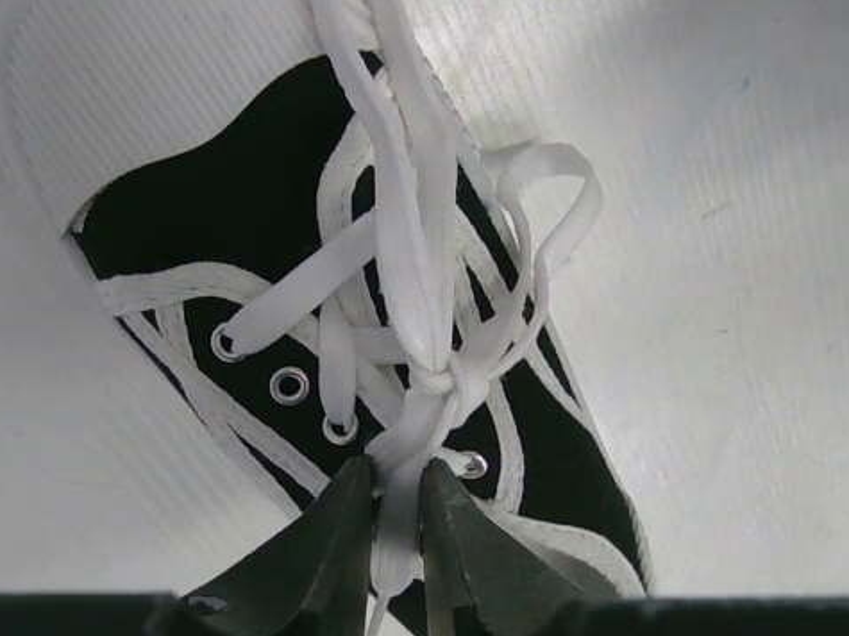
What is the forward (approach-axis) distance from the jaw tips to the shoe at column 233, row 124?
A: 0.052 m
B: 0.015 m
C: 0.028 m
A
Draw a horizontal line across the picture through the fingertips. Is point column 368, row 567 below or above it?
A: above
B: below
B
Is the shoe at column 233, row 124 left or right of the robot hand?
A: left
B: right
A
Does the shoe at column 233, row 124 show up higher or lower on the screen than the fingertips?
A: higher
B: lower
A
